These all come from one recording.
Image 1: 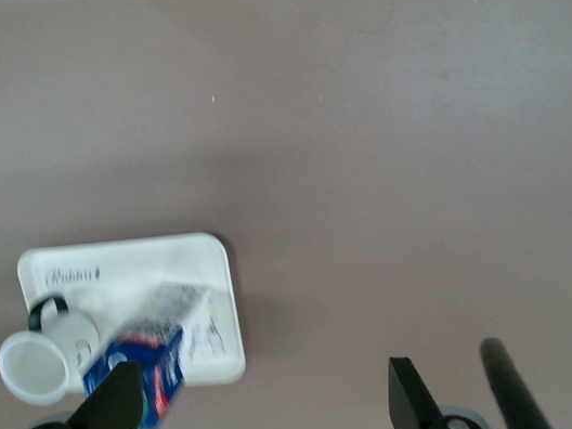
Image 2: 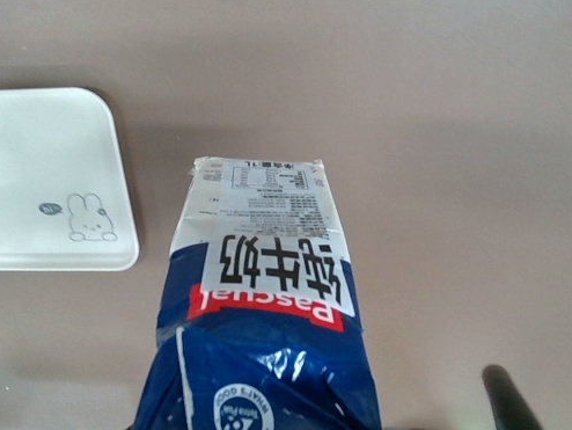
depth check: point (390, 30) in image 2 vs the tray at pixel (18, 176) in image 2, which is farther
the tray at pixel (18, 176) in image 2
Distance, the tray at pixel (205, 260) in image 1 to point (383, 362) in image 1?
28.6 centimeters
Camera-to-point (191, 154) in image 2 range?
49.8 centimeters
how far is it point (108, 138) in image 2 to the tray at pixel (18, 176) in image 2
12.5 centimeters
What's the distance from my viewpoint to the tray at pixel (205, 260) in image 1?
57.1 centimeters
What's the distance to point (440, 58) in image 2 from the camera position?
44.1 centimeters
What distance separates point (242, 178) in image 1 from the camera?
54.4 centimeters
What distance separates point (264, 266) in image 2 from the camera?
14.7 centimeters
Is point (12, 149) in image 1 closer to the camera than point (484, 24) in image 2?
nope
